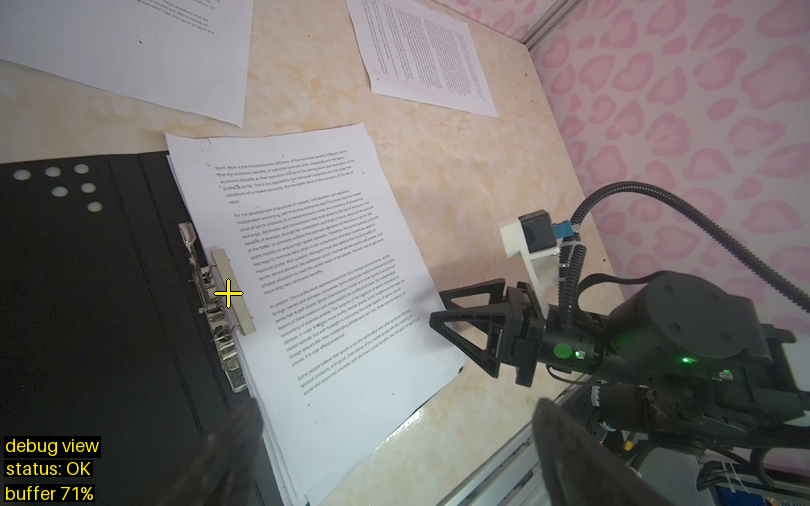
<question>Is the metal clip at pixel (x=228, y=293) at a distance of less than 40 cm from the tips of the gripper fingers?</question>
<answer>Yes.</answer>
